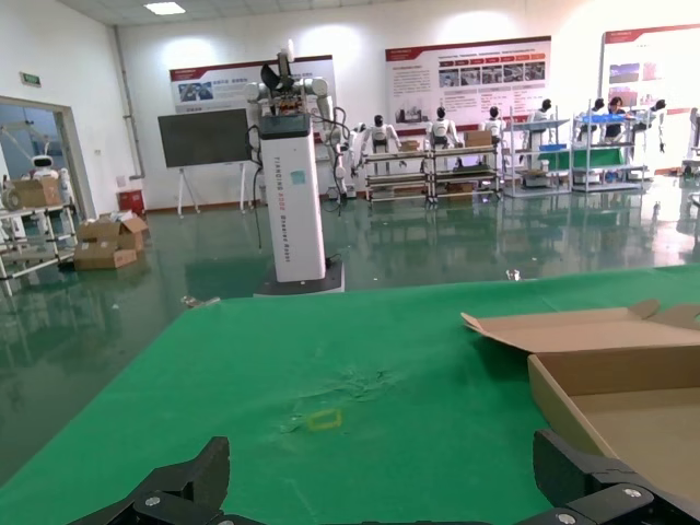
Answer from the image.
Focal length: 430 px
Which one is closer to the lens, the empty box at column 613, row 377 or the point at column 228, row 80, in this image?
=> The empty box at column 613, row 377.
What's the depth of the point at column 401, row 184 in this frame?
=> Close to 6.136 metres.
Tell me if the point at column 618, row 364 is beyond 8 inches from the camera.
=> Yes
